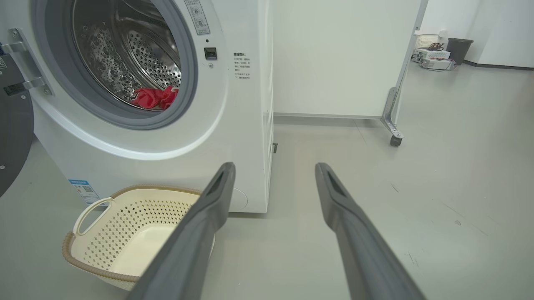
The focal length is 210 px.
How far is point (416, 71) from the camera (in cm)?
193.9
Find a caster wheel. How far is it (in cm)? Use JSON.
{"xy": [395, 141], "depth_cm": 88.7}
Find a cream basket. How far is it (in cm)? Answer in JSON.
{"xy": [112, 250], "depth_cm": 46.7}
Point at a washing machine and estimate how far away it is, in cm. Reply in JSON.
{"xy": [145, 71], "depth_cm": 68.0}
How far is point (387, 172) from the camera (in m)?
0.757
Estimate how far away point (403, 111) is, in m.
1.195
